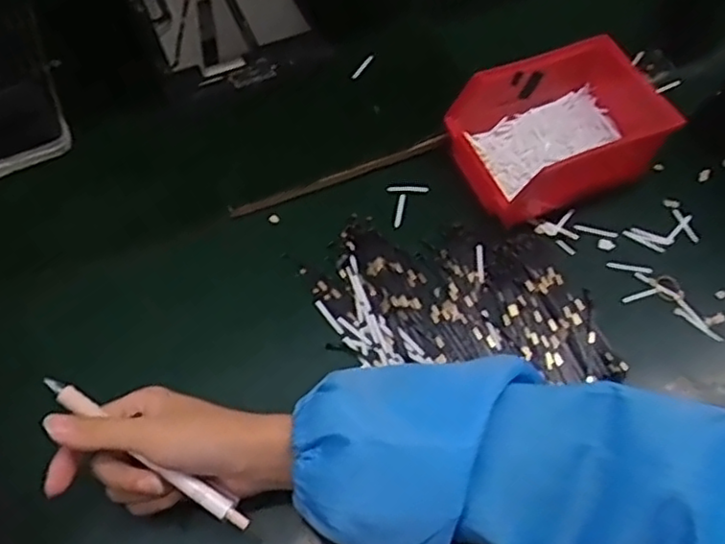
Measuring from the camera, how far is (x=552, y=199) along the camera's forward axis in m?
0.534

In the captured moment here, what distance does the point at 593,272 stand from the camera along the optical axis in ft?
1.676

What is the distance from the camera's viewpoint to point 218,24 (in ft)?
2.147

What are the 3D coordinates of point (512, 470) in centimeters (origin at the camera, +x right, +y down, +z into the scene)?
(8.0, 10.6, 36.2)

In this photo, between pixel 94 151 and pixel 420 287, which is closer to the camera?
pixel 420 287

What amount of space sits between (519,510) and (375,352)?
15.7 centimetres

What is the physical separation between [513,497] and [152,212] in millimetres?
350

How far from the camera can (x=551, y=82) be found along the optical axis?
56.2 cm

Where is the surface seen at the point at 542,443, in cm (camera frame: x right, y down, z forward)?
(9.6, 9.2, 36.3)

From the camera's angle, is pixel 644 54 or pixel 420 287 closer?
pixel 420 287

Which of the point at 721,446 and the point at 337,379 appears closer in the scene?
the point at 721,446

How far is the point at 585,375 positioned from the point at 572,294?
0.065 m

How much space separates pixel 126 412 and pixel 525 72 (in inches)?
15.17

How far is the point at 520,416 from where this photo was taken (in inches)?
14.54

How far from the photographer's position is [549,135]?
554 millimetres

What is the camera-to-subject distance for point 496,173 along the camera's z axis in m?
0.546

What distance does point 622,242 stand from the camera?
1.715ft

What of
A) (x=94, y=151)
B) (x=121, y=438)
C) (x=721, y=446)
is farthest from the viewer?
(x=94, y=151)

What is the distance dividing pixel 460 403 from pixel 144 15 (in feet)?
1.651

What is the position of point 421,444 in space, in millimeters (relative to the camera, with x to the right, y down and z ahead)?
(31, 89, 352)

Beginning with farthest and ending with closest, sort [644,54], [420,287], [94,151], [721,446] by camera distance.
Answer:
[644,54]
[94,151]
[420,287]
[721,446]

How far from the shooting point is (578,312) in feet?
1.601

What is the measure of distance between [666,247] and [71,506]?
1.519 ft
